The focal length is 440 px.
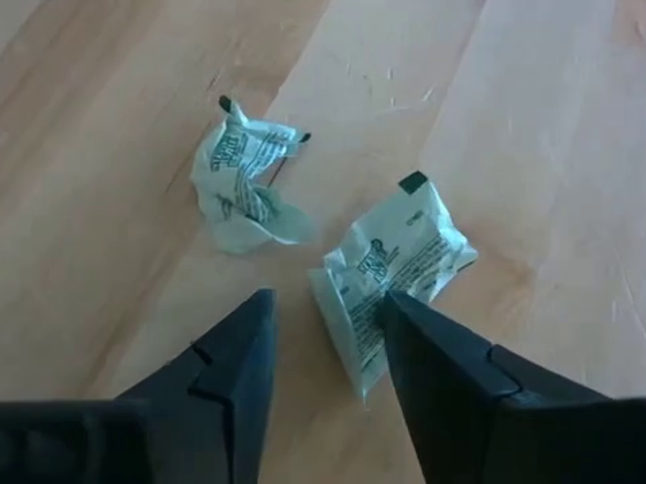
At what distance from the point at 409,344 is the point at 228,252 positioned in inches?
1.98

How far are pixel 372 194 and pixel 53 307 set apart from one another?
0.086 metres

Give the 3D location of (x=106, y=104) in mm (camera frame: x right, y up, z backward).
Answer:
(-60, 38, -118)

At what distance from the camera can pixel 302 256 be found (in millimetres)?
116

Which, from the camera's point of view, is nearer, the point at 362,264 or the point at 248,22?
the point at 362,264

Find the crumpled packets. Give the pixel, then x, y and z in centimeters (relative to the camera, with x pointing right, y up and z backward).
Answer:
[388, 274], at (1.6, -0.8, -11.3)

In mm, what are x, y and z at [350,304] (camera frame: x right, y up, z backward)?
(7, -15, -107)

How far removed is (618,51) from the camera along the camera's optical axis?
0.157 m

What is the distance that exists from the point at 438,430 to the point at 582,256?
0.261ft

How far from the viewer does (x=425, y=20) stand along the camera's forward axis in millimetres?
146

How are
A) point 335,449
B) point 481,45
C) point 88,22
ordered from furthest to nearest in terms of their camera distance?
point 481,45 → point 88,22 → point 335,449

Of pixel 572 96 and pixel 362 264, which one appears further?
pixel 572 96

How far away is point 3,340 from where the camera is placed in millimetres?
97

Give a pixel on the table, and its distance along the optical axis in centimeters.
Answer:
(32, 160), 11.0 centimeters

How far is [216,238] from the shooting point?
0.369 ft

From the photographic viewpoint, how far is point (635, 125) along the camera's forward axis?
14.9cm

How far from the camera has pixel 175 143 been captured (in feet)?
0.387

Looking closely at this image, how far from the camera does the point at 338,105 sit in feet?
0.429

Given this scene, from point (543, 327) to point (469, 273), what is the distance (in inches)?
0.96
